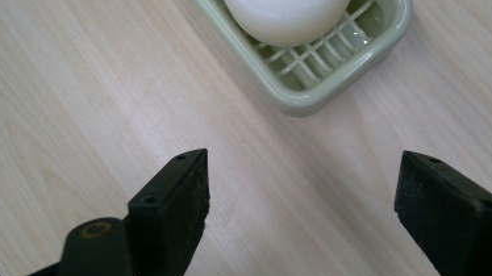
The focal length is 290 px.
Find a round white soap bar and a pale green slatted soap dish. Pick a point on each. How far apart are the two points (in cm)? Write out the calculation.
Round white soap bar: at (286, 16), depth ≈ 12.3 cm
Pale green slatted soap dish: at (303, 72), depth ≈ 16.1 cm
Difference in the image plane ≈ 1.8 cm
Depth difference = 16.1 - 12.3 = 3.8 cm
Total distance = √(difference in the image plane² + depth difference²) = √(1.8² + 3.8²) = 4.2 cm
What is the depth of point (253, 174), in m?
0.177
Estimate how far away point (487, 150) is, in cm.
16.6
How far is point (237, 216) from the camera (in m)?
0.178
